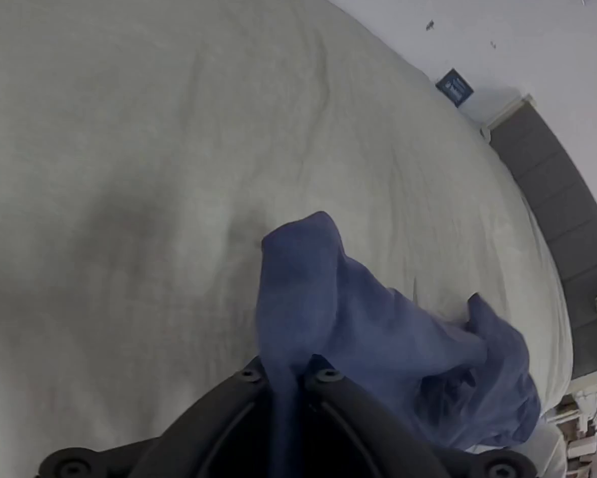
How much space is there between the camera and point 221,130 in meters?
0.209

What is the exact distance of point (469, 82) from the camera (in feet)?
3.376

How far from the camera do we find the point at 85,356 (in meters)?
0.104

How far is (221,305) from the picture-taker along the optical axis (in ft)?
0.515

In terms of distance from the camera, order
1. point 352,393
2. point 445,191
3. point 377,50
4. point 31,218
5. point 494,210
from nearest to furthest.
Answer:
point 352,393, point 31,218, point 445,191, point 494,210, point 377,50

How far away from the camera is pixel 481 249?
45.1 cm

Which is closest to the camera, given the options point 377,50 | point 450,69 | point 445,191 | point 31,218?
point 31,218

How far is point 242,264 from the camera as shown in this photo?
6.91 inches

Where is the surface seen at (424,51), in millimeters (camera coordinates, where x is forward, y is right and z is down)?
(936, 519, -750)

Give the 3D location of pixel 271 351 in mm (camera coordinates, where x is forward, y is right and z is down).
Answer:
(104, -10, 43)

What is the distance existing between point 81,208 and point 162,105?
10.4 cm

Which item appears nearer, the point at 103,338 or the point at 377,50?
the point at 103,338

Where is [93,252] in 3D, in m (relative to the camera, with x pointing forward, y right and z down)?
(0.125, -0.107, 0.008)

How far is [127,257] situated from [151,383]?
6.7 cm

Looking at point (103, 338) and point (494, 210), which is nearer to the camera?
point (103, 338)

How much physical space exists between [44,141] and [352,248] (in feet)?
0.798

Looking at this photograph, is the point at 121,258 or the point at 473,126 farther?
the point at 473,126

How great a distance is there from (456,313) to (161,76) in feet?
1.311

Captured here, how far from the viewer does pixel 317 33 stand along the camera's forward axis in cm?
44.6

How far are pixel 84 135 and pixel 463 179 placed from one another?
2.078 ft

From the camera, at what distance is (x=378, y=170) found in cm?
32.6

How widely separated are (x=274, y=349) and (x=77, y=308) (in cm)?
9.8

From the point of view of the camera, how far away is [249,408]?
75 mm
